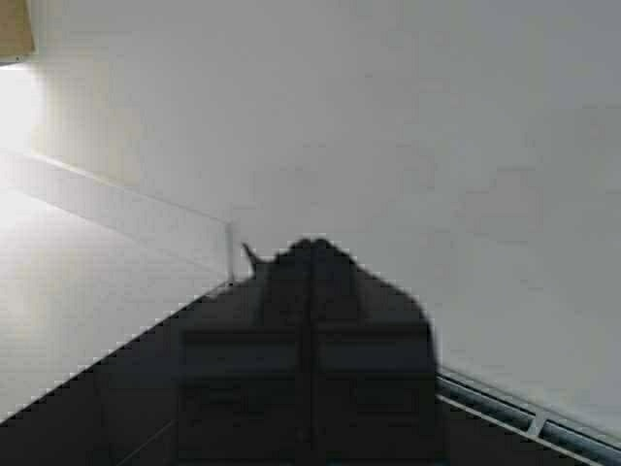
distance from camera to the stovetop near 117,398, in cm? 78.0
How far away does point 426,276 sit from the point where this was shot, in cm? 82.8
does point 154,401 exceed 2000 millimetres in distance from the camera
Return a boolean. false
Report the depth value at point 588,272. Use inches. 27.6
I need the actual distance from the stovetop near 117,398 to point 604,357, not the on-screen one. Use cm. 59.4
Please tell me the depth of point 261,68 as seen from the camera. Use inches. 34.2
